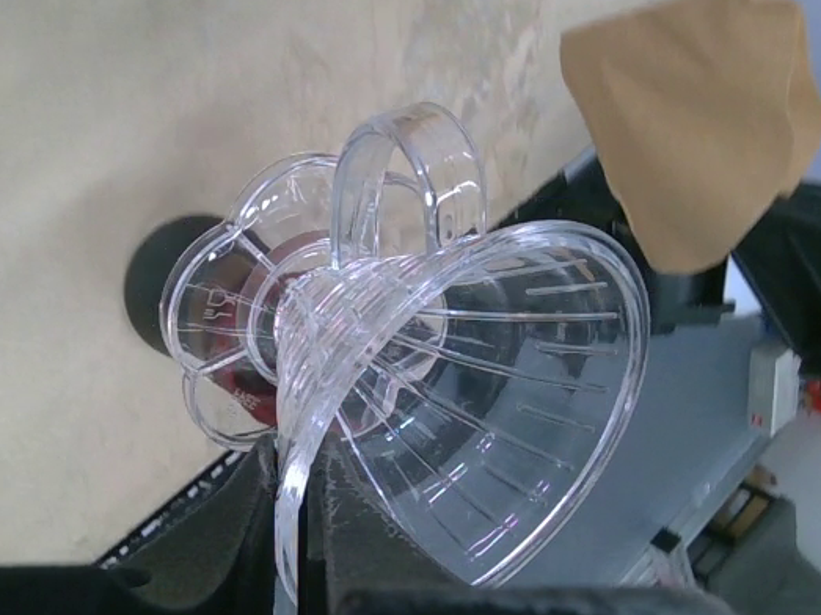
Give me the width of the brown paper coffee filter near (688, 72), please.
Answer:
7.7 cm
